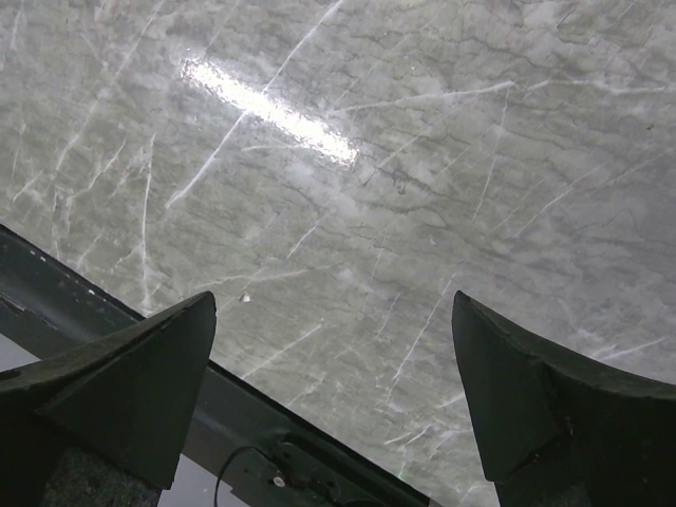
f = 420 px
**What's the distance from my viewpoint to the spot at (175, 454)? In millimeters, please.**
About 116 millimeters from the camera.

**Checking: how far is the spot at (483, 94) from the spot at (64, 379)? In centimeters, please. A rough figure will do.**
approx 19 centimeters

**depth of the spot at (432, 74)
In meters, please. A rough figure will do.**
Its depth is about 0.20 meters.

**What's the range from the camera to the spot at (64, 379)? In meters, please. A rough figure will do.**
The depth is 0.07 meters.

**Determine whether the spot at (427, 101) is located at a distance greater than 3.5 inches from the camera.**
yep

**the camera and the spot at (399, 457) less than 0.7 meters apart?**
yep

